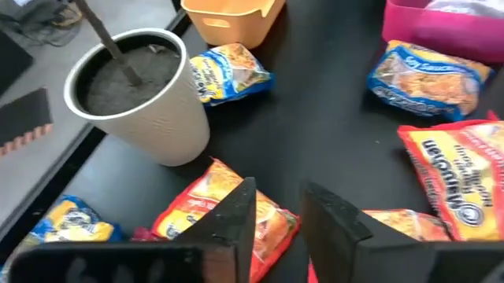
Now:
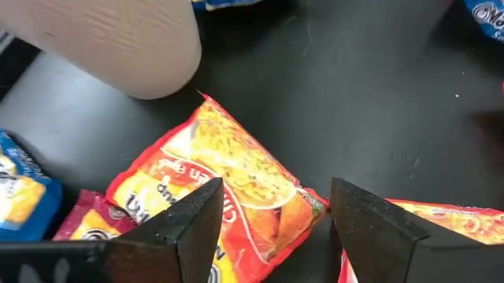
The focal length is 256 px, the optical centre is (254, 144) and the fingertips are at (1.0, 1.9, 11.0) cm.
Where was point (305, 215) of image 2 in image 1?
[282, 225]
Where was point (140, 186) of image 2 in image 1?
[175, 219]
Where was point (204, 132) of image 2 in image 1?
[215, 180]
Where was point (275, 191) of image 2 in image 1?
[261, 210]
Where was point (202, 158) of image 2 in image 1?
[215, 195]
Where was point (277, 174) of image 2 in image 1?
[262, 201]
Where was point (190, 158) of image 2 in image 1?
[208, 196]
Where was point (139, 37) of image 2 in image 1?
[176, 128]
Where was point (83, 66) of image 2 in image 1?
[139, 148]
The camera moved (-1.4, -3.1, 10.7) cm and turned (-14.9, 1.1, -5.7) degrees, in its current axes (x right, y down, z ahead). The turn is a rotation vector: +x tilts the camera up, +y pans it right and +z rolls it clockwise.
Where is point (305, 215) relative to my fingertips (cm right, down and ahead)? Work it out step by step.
Same point in image 1: (282, 225)
Lens distortion: small
With the camera's turn undone = (282, 225) rotated by (14.9, -1.1, 5.7) degrees = (271, 158)
Disparity in y = 158 - 215 = -57 px
Pixels from centre = 158 - 144 = 14 px
Depth = (focal length * move down - pixels from centre * move ahead) / disparity = (256 * (-3.1) - 14 * 10.7) / (-57) = (-793.6 - 149.8) / (-57) = -943.4 / (-57) = 16.6 cm
Right of the camera = (x - centre x) * depth / focal length = (305 - 254) * 16.6 / 256 = 3.3 cm
Down from the camera = (y - centre y) * depth / focal length = (215 - 144) * 16.6 / 256 = 4.6 cm
From the fingertips = (right, down, depth) - fingertips = (3.3, 4.6, 16.6) - (1.0, 1.9, 11.0) = (2.3, 2.7, 5.6) cm
Between the fingers? no
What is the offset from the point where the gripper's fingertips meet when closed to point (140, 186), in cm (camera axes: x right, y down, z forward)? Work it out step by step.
Same point in image 1: (175, 219)
Lens distortion: small
With the camera's turn undone = (175, 219) rotated by (14.9, -1.1, 5.7) degrees = (169, 143)
Disparity in y = 143 - 186 = -43 px
Pixels from centre = 143 - 144 = -1 px
Depth = (focal length * move down - pixels from centre * move ahead) / disparity = (256 * (-3.1) - (-1) * 10.7) / (-43) = (-793.6 - (-10.7)) / (-43) = -782.9 / (-43) = 18.2 cm
Right of the camera = (x - centre x) * depth / focal length = (140 - 254) * 18.2 / 256 = -8.1 cm
Down from the camera = (y - centre y) * depth / focal length = (186 - 144) * 18.2 / 256 = 3.0 cm
From the fingertips = (right, down, depth) - fingertips = (-8.1, 3.0, 18.2) - (1.0, 1.9, 11.0) = (-9.1, 1.1, 7.2) cm
Between the fingers? no
